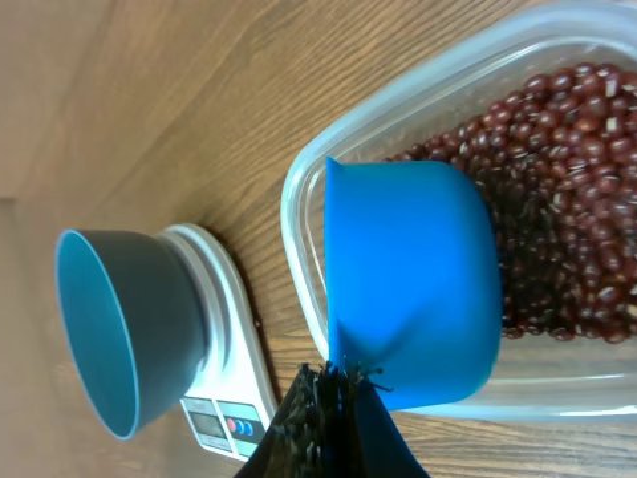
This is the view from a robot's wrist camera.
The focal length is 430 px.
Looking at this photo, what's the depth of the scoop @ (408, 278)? About 4.6 inches.
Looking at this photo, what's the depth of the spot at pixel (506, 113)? About 5.7 inches.
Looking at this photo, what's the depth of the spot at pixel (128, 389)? About 15.4 inches.
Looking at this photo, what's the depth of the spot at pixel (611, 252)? About 5.1 inches.
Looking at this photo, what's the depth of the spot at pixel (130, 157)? About 19.3 inches.
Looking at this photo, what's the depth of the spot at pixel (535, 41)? About 4.4 inches.
